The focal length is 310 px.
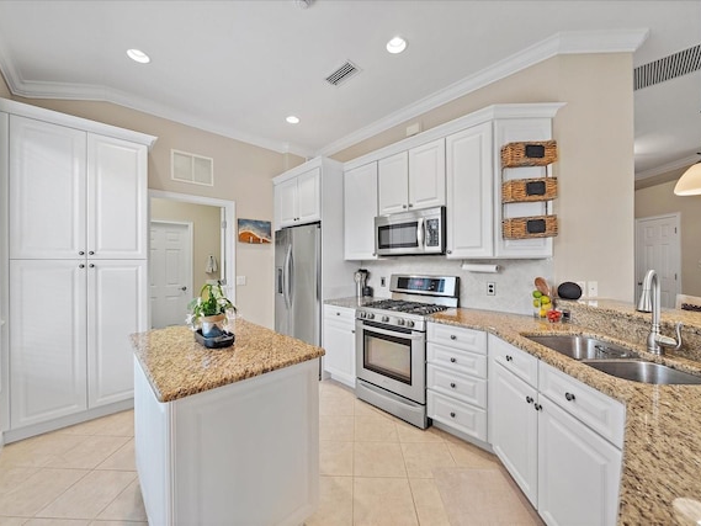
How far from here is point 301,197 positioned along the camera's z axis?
367cm

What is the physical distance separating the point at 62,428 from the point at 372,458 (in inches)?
97.1

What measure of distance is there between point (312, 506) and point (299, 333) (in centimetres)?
215

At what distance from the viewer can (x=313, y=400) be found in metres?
1.52

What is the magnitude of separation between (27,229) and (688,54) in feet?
17.1

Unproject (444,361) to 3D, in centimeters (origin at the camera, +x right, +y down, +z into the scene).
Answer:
(71, 75, 232)

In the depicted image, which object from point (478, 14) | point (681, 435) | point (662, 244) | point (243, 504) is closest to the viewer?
point (681, 435)

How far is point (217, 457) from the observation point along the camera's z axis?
1.21 metres

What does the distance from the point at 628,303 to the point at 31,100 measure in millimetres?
5028

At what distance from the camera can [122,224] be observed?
2672 millimetres

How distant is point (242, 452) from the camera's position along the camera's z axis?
1275mm

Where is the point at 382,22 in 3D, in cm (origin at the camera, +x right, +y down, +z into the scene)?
(22, -164, 209)

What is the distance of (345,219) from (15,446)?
3.26m

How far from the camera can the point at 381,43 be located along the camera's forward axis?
2285mm

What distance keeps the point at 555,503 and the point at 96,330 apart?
10.8 feet

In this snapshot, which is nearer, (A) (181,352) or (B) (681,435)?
(B) (681,435)

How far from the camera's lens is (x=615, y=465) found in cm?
107

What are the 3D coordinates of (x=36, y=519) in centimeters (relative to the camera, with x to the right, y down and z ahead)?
(-164, 133, 160)

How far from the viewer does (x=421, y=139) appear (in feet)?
9.11

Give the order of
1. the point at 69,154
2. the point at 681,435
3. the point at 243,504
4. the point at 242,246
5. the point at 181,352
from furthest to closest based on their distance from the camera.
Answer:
the point at 242,246, the point at 69,154, the point at 181,352, the point at 243,504, the point at 681,435

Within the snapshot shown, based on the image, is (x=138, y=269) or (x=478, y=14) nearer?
(x=478, y=14)

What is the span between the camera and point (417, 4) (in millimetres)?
1941

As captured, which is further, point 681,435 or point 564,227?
point 564,227
